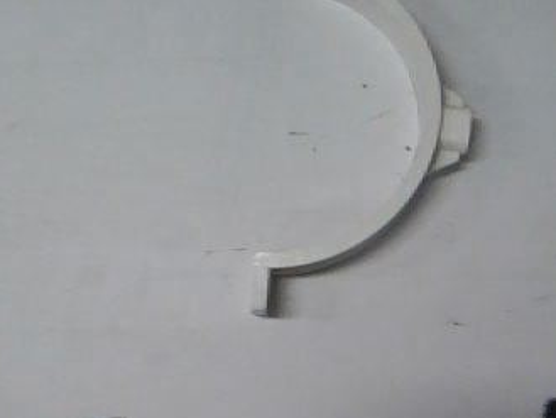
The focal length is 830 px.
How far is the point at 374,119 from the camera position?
0.325m

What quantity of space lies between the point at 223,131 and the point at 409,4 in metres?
0.091

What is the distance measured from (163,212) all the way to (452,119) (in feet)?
0.378

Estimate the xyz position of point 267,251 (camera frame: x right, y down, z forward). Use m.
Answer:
(-0.004, 0.016, 0.315)

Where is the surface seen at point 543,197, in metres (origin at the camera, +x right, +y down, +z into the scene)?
(0.102, -0.005, 0.315)

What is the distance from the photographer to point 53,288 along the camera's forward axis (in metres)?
0.315

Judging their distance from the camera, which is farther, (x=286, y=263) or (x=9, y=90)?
(x=9, y=90)

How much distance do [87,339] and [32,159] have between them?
72 millimetres

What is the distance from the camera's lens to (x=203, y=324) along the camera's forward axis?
30.9cm

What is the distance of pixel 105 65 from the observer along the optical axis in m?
0.335

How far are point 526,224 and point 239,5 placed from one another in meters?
0.142

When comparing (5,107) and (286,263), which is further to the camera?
(5,107)

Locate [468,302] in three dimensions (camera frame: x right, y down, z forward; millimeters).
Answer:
(71, 35, 306)

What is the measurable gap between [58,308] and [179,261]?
4.7 cm

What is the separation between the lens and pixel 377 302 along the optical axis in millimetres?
308

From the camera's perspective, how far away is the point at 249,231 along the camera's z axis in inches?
12.47

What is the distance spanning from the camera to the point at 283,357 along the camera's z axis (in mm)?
305

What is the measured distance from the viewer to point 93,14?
1.115 feet

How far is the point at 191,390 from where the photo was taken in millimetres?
304

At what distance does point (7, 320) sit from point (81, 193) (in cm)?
5.4
